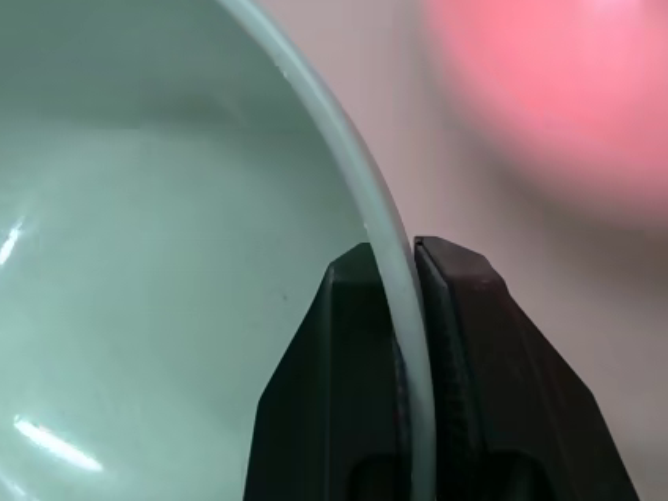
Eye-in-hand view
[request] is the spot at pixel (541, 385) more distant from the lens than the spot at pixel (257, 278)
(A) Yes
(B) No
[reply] B
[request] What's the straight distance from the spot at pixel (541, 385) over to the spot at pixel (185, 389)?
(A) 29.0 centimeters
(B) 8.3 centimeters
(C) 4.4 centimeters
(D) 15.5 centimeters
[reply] B
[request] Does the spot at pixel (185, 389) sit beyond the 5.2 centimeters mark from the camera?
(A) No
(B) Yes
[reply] B
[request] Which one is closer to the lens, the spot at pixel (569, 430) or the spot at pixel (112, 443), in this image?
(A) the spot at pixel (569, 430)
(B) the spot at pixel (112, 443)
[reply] A
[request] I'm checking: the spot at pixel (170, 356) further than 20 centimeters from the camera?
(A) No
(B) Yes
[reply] A
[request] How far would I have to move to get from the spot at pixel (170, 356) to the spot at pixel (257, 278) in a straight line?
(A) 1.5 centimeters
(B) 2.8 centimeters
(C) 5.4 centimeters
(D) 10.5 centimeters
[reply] B
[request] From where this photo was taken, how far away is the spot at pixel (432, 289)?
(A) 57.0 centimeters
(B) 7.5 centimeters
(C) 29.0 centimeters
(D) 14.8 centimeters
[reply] B
